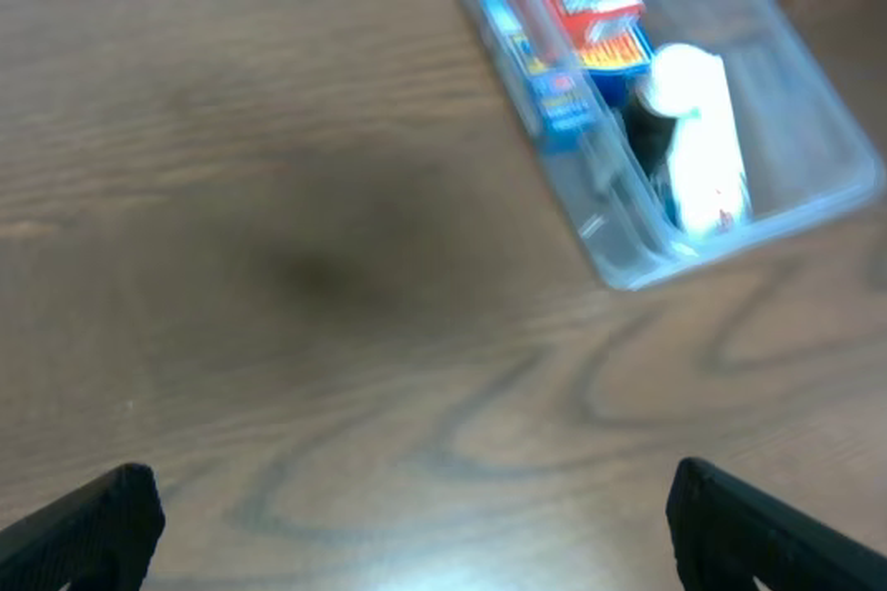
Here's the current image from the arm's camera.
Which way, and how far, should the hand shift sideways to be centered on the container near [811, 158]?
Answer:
It's 24.5 centimetres to the right.
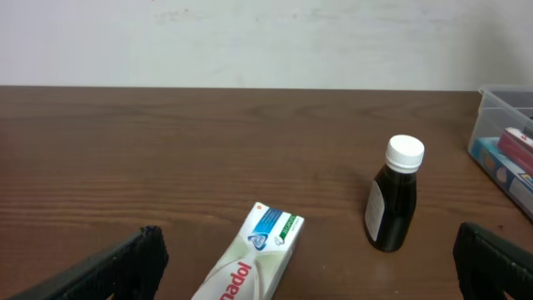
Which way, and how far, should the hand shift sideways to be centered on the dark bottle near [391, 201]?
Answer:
It's 7.8 centimetres to the right.
